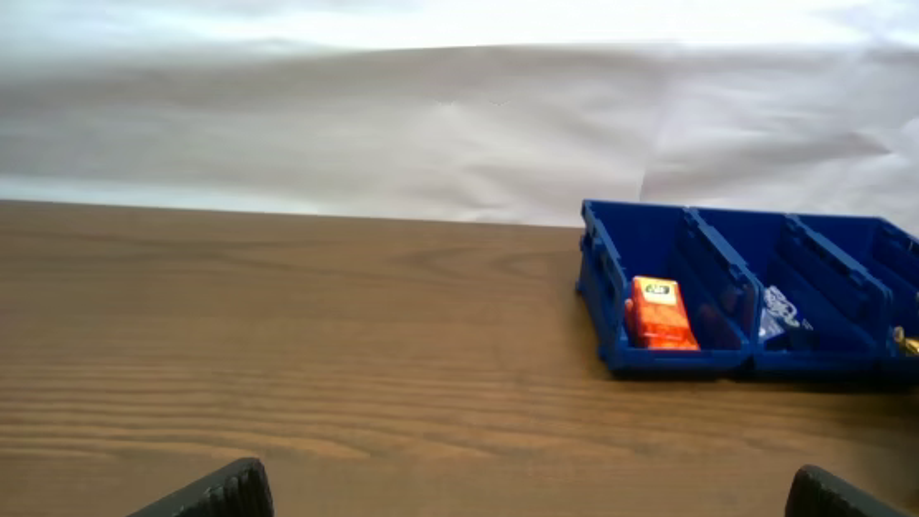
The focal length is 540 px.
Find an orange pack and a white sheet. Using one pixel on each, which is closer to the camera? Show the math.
Orange pack: at (655, 314), depth ≈ 39.6 cm
White sheet: at (453, 109), depth ≈ 55.4 cm
Comparison: 39.6 < 55.4
Answer: orange pack
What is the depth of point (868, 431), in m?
0.371
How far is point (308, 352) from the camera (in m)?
0.395
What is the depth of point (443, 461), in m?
0.318
